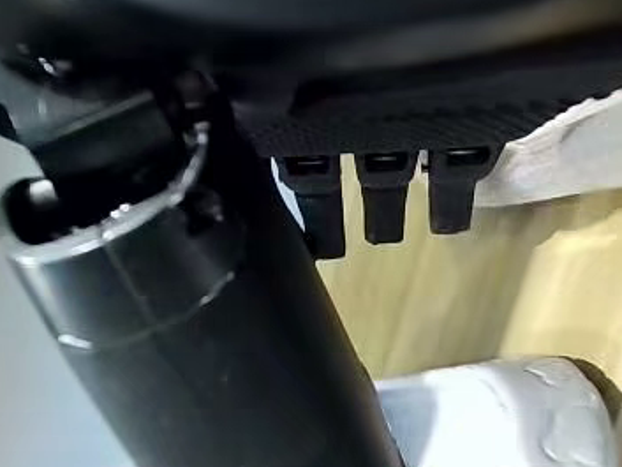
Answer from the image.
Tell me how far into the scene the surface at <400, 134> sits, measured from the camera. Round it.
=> 7 cm
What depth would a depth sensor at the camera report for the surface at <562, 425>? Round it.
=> 14 cm
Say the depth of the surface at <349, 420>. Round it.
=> 7 cm
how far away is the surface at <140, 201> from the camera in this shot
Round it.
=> 6 cm
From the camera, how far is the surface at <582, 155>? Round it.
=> 16 cm
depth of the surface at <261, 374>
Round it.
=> 7 cm
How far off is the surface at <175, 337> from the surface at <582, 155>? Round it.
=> 14 cm
